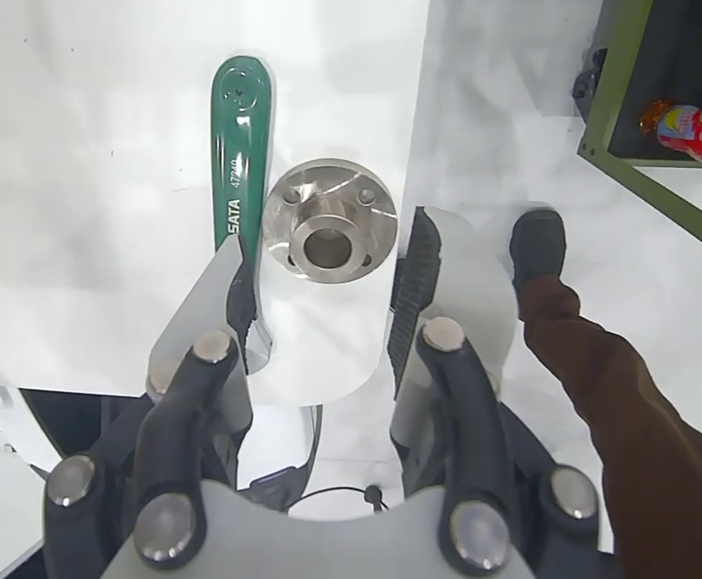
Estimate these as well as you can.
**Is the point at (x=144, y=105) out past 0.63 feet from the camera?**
Nope.

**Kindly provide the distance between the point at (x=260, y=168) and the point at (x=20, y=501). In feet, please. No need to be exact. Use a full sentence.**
The point at (x=260, y=168) and the point at (x=20, y=501) sit about 6 feet from each other.

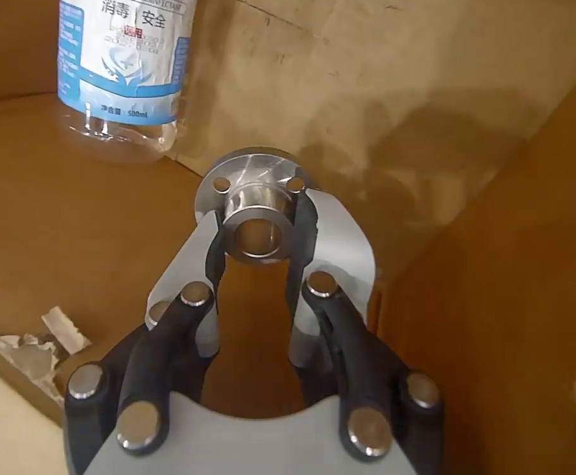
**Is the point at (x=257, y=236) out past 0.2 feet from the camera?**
Yep.

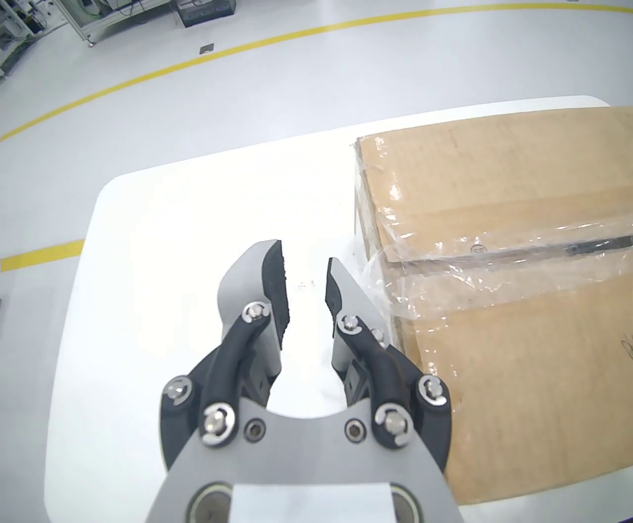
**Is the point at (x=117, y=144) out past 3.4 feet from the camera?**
Yep.

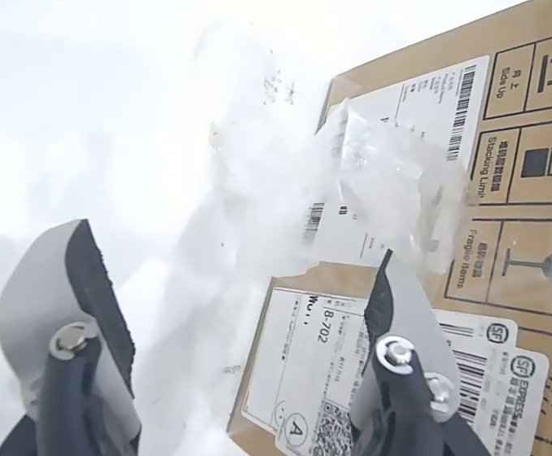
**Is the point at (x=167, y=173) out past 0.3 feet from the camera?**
Yep.

